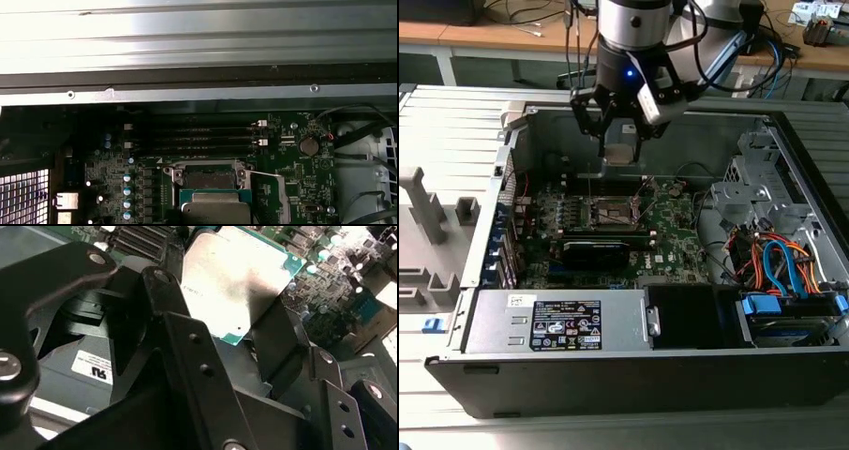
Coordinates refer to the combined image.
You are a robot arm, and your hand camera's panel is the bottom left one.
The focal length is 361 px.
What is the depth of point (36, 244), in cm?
25.7
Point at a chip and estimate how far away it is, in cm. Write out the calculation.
Location: (234, 276)
Edge pixels: (184, 254), (269, 304)
Apparent size = √((269 − 184)² + (304 − 254)²) = 99 px
True size ≈ 4.1 cm
Distance = focal length × true size / apparent size = 361 × 4.1 / 99 = 15.0 cm
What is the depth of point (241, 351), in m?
0.289
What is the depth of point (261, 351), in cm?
14.5
